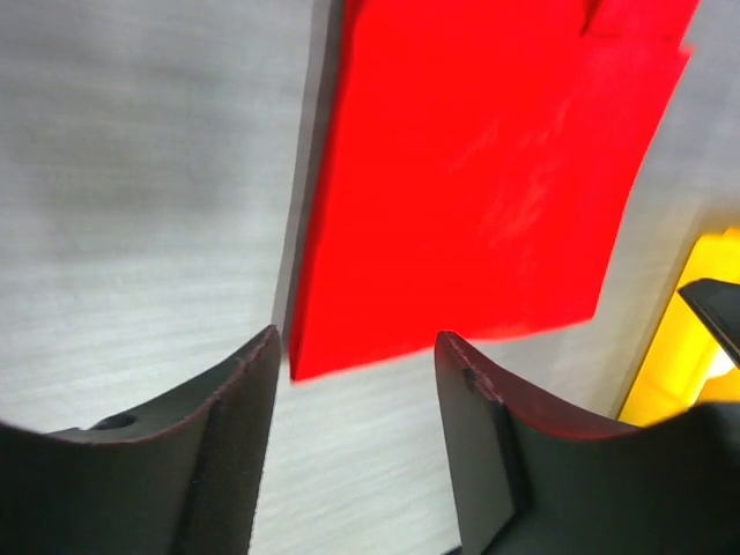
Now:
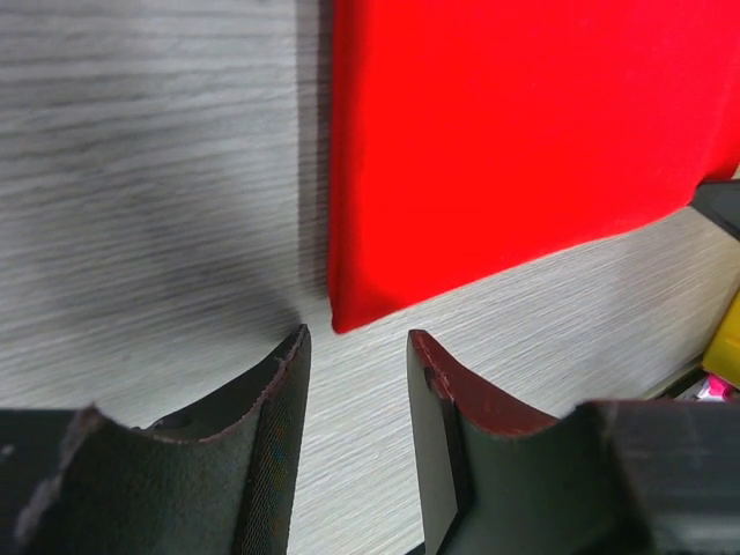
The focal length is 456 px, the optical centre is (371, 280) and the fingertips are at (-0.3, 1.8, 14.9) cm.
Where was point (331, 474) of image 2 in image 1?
[279, 513]
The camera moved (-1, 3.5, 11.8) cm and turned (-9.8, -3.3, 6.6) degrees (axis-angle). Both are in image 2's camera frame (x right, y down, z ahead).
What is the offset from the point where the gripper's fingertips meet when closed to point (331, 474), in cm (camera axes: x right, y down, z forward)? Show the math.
Match in image 1: (279, 513)
Lens distortion: too large to triangulate
Depth ~ 19.8 cm
Right of the camera = (x - centre x) * depth / focal length = (331 - 371) * 19.8 / 456 = -1.7 cm
Down from the camera = (y - centre y) * depth / focal length = (474 - 280) * 19.8 / 456 = 8.4 cm
Offset = (right, down, depth) - fingertips = (-1.7, 8.4, 19.8) - (-0.3, 1.8, 14.9) = (-1.4, 6.6, 4.9) cm
Between the fingers? no
